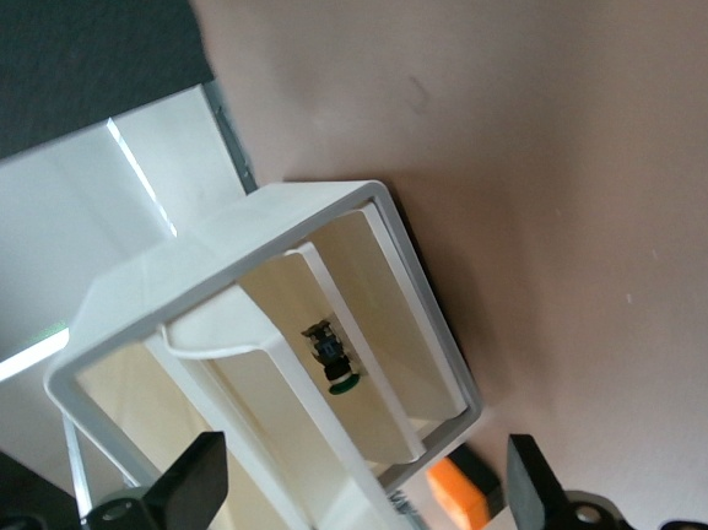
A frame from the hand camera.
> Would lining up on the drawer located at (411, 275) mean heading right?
Yes
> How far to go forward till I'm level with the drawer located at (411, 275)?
Approx. 28.0 centimetres
